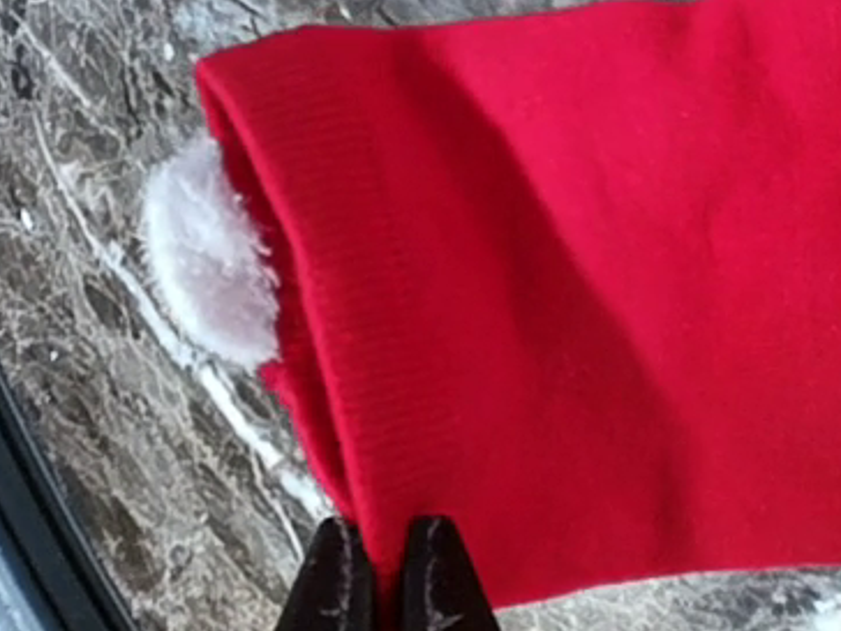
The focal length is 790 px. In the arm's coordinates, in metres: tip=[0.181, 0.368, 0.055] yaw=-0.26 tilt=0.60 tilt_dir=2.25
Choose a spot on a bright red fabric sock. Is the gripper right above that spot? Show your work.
Bright red fabric sock: at (747, 278)
Going straight down, the gripper lands at: (387, 522)
Error right in the picture ≈ 0.031 m
Error up in the picture ≈ 0.021 m
Picture right, in the arm's axes = (cos(yaw), sin(yaw)) = (cos(-0.26), sin(-0.26)) = (0.966, -0.257)
Picture up, in the arm's axes = (-sin(yaw), cos(yaw)) = (0.257, 0.966)
Move = error right × picture right + error up × picture up = 0.031 × (0.966, -0.257) + 0.021 × (0.257, 0.966) = (0.035, 0.012) m
Target = tip + move = (0.181, 0.368) + (0.035, 0.012) = (0.216, 0.380) m
Length of the move = √(0.035² + 0.012²) = 0.037 m
Lined up (within 0.02 m)? 0.037 ≥ 0.02, so no
